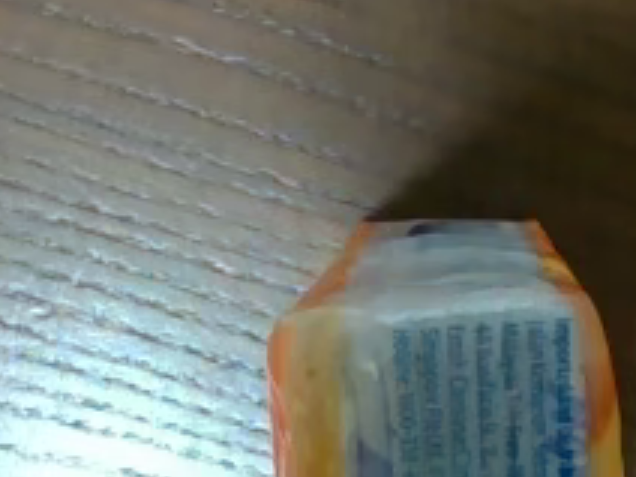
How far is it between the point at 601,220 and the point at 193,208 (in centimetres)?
5.3

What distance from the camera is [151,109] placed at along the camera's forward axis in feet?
0.422

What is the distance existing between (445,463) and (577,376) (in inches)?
0.51

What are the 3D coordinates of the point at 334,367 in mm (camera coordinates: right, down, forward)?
(2, 11, 79)

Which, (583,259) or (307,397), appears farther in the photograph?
(583,259)

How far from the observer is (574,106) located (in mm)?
123

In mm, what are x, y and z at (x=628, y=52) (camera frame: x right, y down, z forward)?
(39, -23, 122)

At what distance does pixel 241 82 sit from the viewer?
127mm

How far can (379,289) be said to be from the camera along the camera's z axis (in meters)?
0.087

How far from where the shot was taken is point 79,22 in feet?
0.421

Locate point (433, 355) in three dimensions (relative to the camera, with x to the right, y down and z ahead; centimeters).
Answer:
(0.9, 0.9, 7.7)

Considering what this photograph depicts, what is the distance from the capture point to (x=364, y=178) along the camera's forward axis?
5.00 inches

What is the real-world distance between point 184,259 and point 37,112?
2.6cm

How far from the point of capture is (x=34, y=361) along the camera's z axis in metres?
0.135

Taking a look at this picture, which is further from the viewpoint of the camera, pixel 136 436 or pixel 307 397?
pixel 136 436

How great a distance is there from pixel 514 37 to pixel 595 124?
0.015 metres

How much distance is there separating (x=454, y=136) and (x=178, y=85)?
35 millimetres

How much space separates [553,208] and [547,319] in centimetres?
5.1

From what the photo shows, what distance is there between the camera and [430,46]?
124mm

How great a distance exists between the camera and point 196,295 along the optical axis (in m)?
0.131
